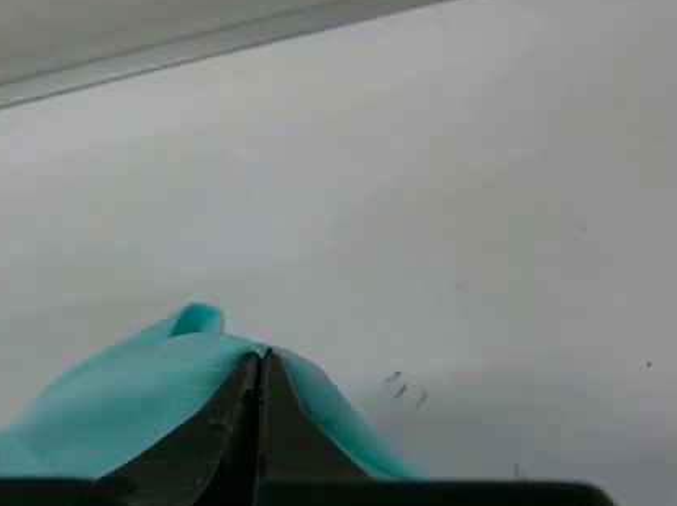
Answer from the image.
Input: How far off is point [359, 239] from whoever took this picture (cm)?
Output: 45.8cm from the camera.
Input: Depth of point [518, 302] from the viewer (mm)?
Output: Roughly 429mm from the viewpoint.
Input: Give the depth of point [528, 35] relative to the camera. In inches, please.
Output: Close to 20.0in.
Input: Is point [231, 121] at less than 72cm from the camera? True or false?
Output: true
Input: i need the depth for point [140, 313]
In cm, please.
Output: Close to 45.4cm.
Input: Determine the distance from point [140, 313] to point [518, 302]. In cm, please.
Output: About 26.2cm apart.
